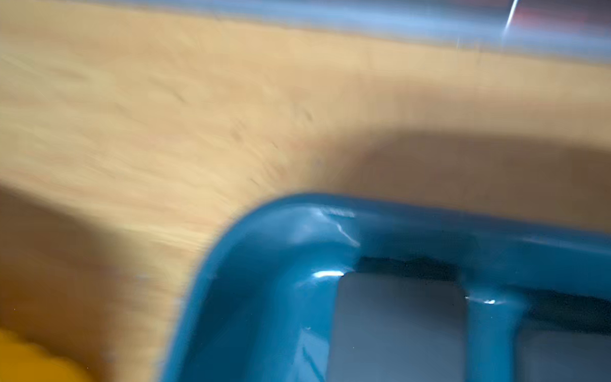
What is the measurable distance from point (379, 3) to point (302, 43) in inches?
2.62

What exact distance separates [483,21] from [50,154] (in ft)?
1.14

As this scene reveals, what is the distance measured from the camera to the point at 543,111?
213 millimetres

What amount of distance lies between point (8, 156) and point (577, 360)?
1.348 feet

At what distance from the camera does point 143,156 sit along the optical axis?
28.5 centimetres

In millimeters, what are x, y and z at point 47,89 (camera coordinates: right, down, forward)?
(-209, -76, 335)

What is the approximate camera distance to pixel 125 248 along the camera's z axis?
25.9 cm

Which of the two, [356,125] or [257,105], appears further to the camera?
[257,105]

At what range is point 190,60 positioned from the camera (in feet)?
1.01

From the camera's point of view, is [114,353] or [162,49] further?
[162,49]

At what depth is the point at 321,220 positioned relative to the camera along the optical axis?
15.4 cm

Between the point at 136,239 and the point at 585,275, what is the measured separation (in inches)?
10.67

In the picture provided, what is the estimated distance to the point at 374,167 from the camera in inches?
9.15

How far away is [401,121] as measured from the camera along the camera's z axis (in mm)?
239

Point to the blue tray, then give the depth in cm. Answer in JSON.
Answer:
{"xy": [559, 249], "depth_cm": 11.9}

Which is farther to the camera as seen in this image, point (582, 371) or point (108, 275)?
point (108, 275)

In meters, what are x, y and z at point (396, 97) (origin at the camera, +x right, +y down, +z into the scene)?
(0.067, -0.062, 0.246)

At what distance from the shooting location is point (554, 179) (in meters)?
0.20
